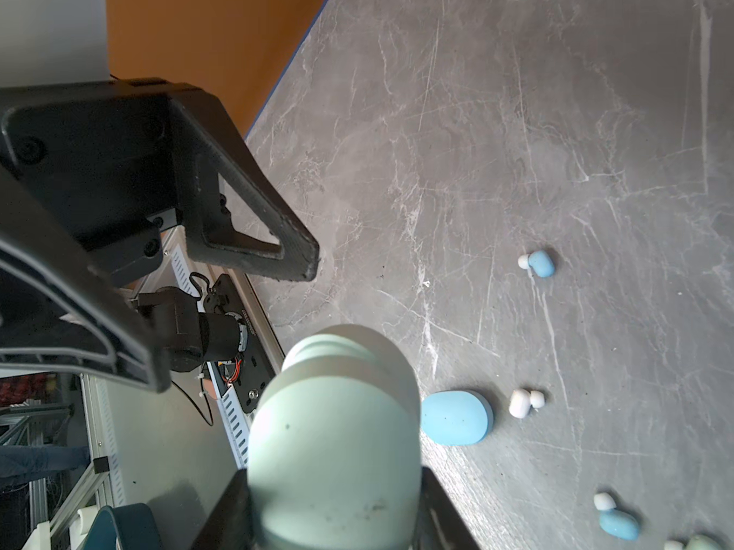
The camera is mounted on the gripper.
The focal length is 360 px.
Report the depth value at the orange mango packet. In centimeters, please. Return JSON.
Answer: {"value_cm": null}
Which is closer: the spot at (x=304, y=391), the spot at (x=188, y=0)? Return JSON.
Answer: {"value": "spot at (x=304, y=391)"}
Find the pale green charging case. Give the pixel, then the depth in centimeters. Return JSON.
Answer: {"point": [334, 457], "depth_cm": 7.7}
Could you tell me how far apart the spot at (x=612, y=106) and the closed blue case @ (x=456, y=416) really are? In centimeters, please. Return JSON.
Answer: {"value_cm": 26.2}
